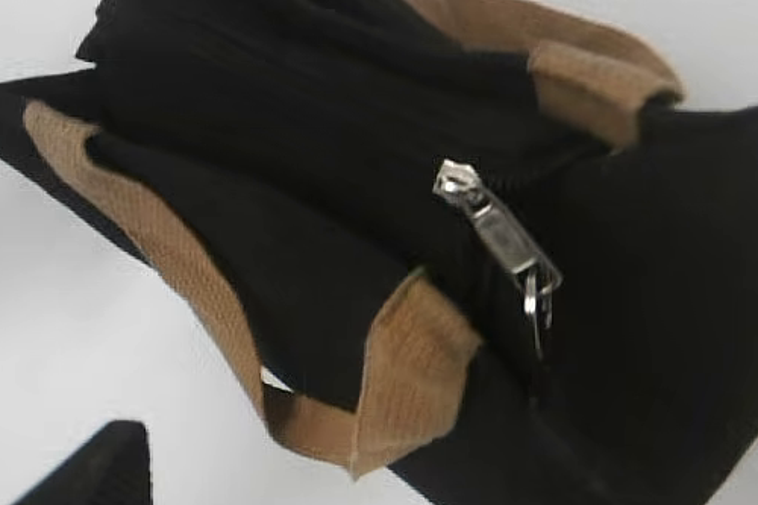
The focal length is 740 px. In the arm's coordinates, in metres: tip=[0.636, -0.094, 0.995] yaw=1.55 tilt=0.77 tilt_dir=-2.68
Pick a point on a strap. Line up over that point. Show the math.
Strap: at (420, 345)
Going straight down, the gripper lands at: (529, 490)
Offset right in the image ~ 0.001 m
Offset up in the image ~ 0.031 m
Image right, in the arm's axes = (cos(yaw), sin(yaw)) = (cos(1.55), sin(1.55)) = (0.021, 1.000)
Image up, in the arm's axes = (-sin(yaw), cos(yaw)) = (-1.000, 0.021)
Move = offset right * image right + offset up * image up = 0.001 * (0.021, 1.000) + 0.031 * (-1.000, 0.021) = (-0.031, 0.002) m
Goal = tip + move = (0.636, -0.094) + (-0.031, 0.002) = (0.605, -0.092) m
Distance to move = sqrt((-0.031)**2 + 0.002**2) = 0.031 m
Lined up before moving (within 0.02 m)? 0.031 >= 0.02, so no
